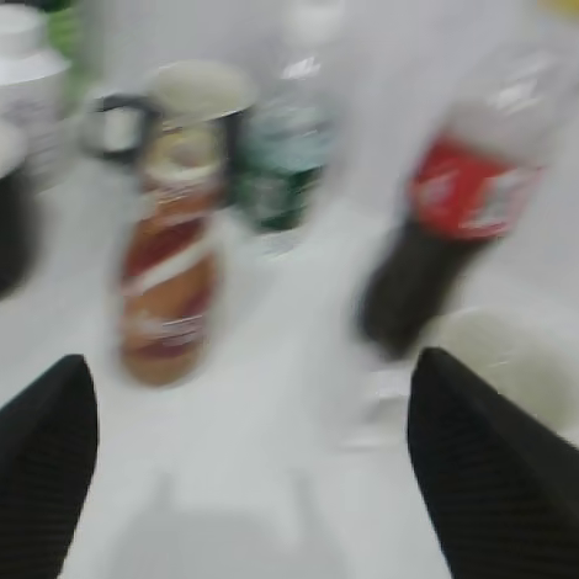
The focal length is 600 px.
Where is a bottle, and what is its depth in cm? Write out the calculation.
Pixel: (473, 181)
Endpoints: (432, 142), (529, 196)
Span in the image = √((529 - 432)² + (196 - 142)²) = 111 px
Physical span ≈ 5.0 cm
Distance from the camera = focal length × physical span / span in the image = 600 × 5.0 / 111 = 27.0 cm
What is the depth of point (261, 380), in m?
0.321
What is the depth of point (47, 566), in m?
0.096
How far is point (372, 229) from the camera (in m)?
0.419
